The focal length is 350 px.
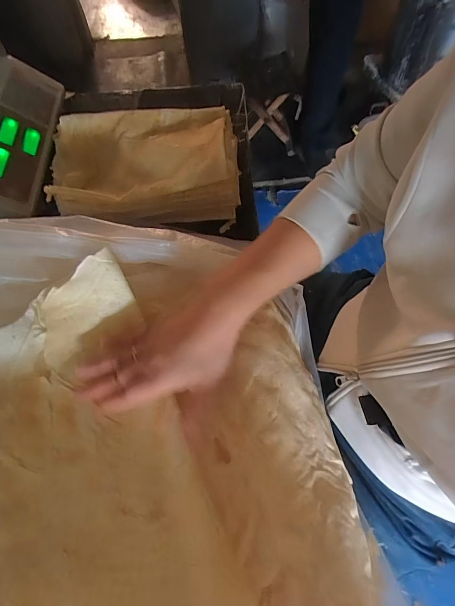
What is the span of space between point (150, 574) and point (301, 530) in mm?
139

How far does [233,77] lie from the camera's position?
1563mm

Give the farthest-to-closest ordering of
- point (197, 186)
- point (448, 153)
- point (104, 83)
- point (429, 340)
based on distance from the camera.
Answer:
point (104, 83) → point (197, 186) → point (429, 340) → point (448, 153)

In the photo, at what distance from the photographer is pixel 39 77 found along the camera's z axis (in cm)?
66.2

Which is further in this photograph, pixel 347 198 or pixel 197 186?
pixel 197 186

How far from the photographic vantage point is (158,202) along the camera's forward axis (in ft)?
1.66

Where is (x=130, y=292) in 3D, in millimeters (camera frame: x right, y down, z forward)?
(-113, -12, 403)

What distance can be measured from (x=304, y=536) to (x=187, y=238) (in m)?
0.34

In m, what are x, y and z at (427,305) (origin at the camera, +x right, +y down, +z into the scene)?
(0.156, 0.002, 0.273)

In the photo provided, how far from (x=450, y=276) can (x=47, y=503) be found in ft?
1.32

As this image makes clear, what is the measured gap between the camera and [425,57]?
1.57 m

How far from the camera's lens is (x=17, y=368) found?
383 millimetres

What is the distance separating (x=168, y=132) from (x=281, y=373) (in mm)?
412

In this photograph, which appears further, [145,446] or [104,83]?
[104,83]

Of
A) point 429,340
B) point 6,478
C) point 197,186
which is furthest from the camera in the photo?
point 197,186

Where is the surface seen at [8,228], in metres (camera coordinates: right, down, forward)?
(-0.248, -0.085, 0.396)

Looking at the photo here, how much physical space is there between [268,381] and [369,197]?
0.714 feet

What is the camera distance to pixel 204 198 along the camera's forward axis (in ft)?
1.67

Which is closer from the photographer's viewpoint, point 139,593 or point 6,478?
point 139,593

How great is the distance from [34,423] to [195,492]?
0.18 m

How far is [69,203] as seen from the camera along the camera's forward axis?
0.52 m

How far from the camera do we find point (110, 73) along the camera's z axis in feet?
6.61

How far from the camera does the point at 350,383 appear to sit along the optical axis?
405mm
